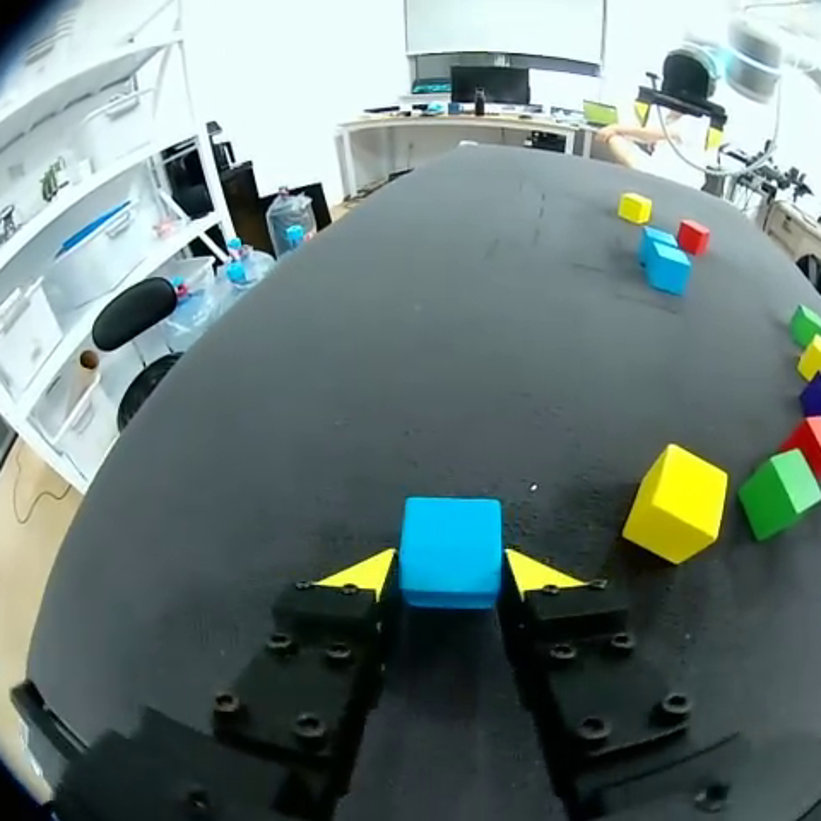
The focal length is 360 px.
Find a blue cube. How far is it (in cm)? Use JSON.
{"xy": [450, 548], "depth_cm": 10.3}
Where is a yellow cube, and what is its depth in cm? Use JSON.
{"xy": [674, 520], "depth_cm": 10.4}
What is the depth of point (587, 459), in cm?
15.2
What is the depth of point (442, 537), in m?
0.106
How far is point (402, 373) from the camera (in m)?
0.187
